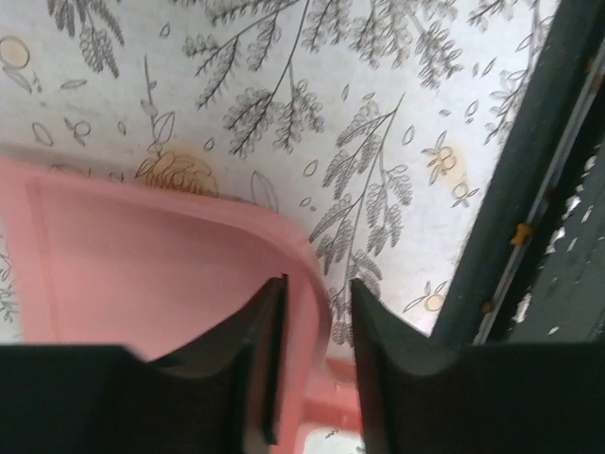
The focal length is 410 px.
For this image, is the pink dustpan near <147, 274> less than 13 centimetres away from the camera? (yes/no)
no
